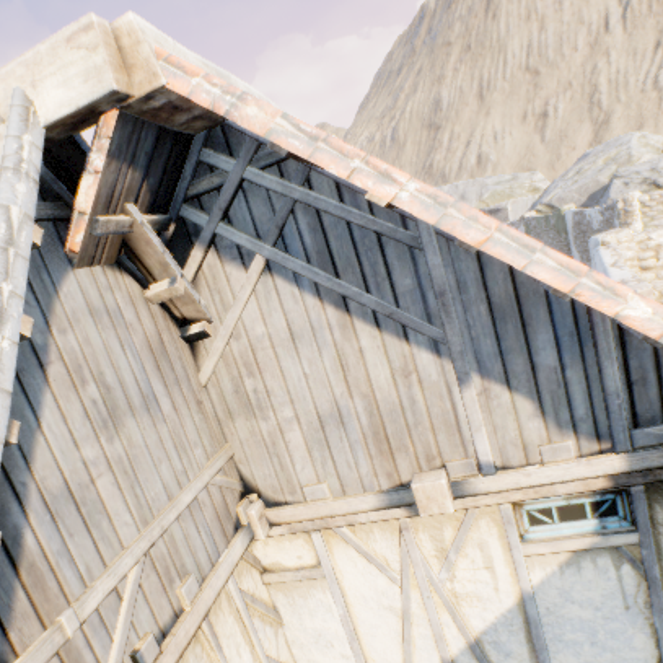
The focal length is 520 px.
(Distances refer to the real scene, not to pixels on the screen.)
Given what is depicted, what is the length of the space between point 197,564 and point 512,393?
2.23 m

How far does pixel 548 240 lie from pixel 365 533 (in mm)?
30588

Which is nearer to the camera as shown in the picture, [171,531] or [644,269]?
[171,531]

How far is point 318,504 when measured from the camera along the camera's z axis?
3717 mm

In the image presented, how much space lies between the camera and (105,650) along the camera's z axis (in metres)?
2.22

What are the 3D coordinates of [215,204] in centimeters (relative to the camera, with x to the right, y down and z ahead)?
(-76, -79, 343)

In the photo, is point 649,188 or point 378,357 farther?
point 649,188

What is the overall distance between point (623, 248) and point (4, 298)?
12955 mm

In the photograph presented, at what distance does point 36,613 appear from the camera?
1.96 m

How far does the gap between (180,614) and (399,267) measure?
2.43m

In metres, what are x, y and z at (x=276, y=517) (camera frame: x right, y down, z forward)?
(-0.43, 1.43, 3.82)

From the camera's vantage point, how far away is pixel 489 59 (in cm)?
7429

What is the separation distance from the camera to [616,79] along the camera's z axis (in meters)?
58.2

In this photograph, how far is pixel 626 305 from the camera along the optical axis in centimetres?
235

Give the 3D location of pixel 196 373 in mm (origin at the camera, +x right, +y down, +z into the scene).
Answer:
(-987, 321, 3700)

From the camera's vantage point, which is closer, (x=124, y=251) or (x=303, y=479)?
(x=124, y=251)

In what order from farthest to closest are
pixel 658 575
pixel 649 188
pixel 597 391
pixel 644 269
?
pixel 649 188 > pixel 644 269 > pixel 658 575 > pixel 597 391

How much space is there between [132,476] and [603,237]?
1225cm

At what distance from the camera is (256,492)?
3.87 metres

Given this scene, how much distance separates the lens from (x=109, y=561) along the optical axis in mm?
2413

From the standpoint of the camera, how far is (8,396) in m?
1.87

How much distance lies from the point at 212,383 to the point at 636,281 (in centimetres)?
694

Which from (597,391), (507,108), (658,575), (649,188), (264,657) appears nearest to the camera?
(597,391)
